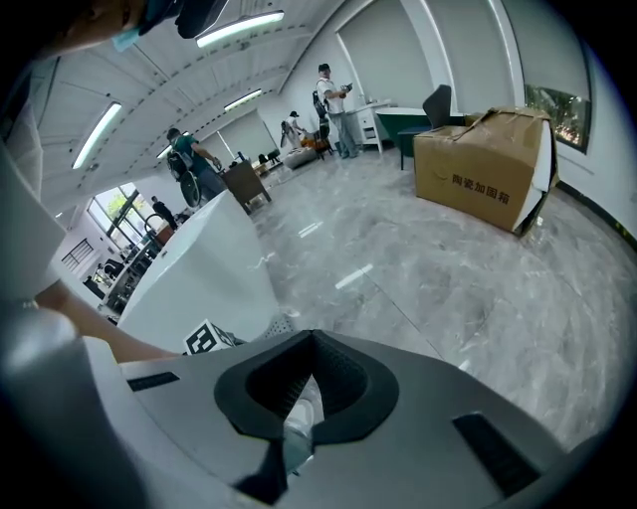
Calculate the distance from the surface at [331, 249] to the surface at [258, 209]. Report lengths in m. About 1.87 m
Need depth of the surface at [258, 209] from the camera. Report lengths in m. About 2.36 m
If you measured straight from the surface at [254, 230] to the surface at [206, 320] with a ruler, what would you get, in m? About 1.59 m
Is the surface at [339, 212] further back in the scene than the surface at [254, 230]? No
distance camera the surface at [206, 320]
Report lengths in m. About 0.23 m
